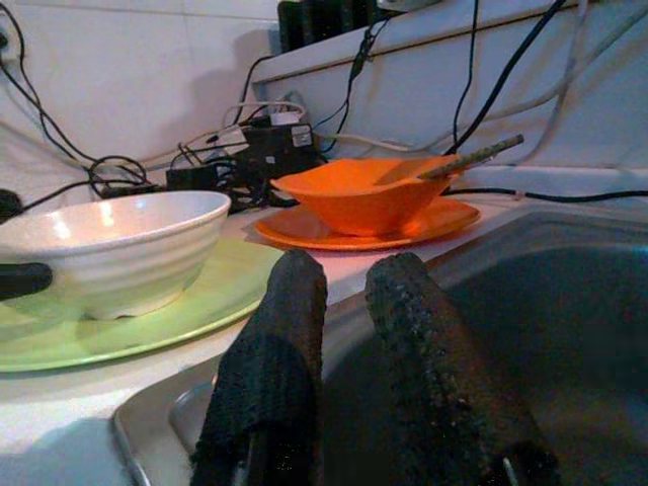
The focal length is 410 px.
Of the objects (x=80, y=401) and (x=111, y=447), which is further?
(x=80, y=401)

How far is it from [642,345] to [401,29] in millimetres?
444

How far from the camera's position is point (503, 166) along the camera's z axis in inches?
19.46

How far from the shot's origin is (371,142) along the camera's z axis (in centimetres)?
63.5

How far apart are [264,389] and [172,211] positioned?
30.7 centimetres

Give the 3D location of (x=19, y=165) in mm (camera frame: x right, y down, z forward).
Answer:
(-488, -117, 649)

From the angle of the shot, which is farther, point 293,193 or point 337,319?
point 293,193

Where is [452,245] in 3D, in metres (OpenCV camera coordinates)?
(0.116, 0.006, 0.368)

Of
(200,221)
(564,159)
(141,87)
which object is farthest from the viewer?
(141,87)

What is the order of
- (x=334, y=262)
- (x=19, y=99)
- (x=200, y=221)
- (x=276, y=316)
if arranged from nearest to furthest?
(x=276, y=316) → (x=200, y=221) → (x=334, y=262) → (x=19, y=99)

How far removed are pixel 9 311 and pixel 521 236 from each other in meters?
0.426

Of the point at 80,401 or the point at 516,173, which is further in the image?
the point at 516,173

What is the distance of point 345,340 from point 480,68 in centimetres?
37.9

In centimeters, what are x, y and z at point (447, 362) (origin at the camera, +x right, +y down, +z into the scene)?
(1.9, 1.9, 6.3)

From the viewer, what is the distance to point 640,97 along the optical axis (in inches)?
14.73

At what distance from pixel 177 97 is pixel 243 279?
0.588m

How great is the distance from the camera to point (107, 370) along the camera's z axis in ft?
0.778

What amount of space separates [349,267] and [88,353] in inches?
7.79

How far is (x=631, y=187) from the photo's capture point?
40.1cm

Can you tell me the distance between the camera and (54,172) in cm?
67.8

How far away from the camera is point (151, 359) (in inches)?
9.51

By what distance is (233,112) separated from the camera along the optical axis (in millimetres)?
832

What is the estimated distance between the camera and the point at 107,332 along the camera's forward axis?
0.268 meters
